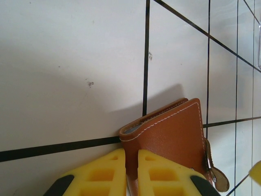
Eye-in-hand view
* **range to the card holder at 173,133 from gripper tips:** 3.2 centimeters
